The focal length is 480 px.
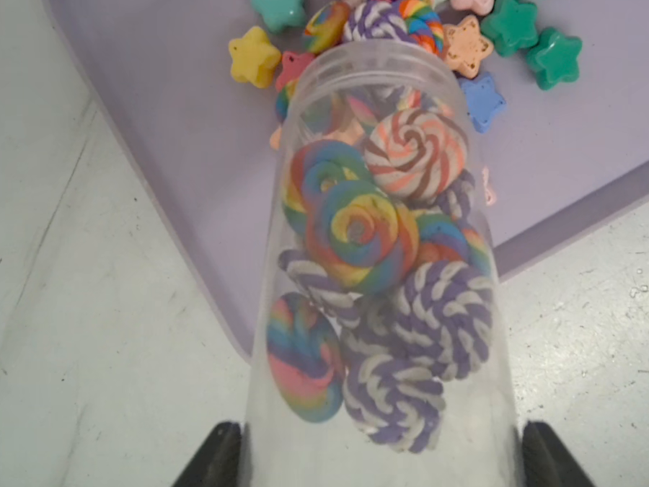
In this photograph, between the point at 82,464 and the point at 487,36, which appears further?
the point at 82,464

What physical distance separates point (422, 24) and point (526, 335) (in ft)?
0.457

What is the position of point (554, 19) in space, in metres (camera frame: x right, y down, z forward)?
(0.097, -0.087, 0.185)

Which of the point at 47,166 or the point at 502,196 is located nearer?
the point at 502,196

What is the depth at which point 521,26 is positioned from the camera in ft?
0.583

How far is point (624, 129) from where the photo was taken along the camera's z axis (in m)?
0.193

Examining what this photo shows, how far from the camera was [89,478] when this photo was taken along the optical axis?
267 mm

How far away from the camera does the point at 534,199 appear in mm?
204

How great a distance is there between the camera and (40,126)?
22.6 centimetres

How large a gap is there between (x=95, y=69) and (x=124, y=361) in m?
0.126

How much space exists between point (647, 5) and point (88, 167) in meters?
0.252

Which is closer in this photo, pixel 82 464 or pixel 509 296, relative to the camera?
pixel 509 296

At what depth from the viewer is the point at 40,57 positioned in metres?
0.219

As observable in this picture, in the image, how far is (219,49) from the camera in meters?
0.203

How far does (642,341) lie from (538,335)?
48mm

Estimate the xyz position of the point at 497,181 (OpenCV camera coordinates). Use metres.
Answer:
(0.077, -0.026, 0.204)

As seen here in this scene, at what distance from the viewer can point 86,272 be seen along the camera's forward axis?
241 millimetres
